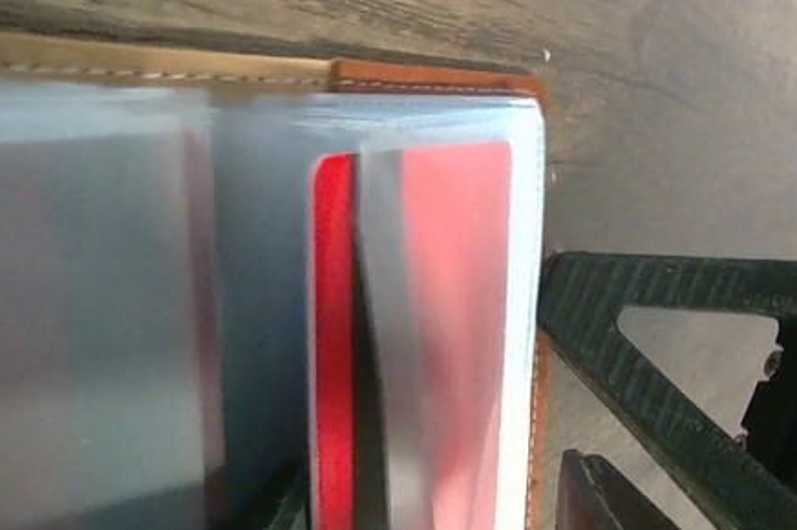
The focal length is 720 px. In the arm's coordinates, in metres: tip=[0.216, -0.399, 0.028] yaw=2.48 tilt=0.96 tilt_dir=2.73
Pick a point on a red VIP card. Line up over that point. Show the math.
Red VIP card: at (430, 258)
Where the gripper would land: (416, 487)
Gap right in the image: about 0.007 m
Gap up in the image: about 0.031 m
Image right, in the arm's axes = (cos(yaw), sin(yaw)) = (cos(2.48), sin(2.48)) = (-0.789, 0.614)
Image up, in the arm's axes = (-sin(yaw), cos(yaw)) = (-0.614, -0.789)
Move = gap right * image right + gap up * image up = 0.007 * (-0.789, 0.614) + 0.031 * (-0.614, -0.789) = (-0.025, -0.020) m
Target = tip + move = (0.216, -0.399) + (-0.025, -0.020) = (0.191, -0.419) m
Distance to move = sqrt((-0.025)^2 + (-0.020)^2) = 0.032 m
Already lined up (within 0.02 m)? 0.032 >= 0.02, so no
